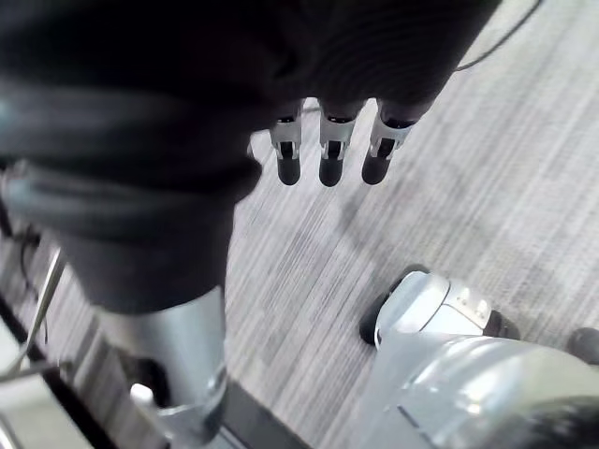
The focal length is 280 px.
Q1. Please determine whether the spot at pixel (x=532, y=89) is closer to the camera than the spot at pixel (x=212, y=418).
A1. No

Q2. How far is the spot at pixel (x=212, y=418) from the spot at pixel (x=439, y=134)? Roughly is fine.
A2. About 662 mm.

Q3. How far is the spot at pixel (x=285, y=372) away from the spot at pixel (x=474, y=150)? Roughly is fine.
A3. They're about 622 mm apart.

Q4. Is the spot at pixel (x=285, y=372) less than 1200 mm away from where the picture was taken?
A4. Yes

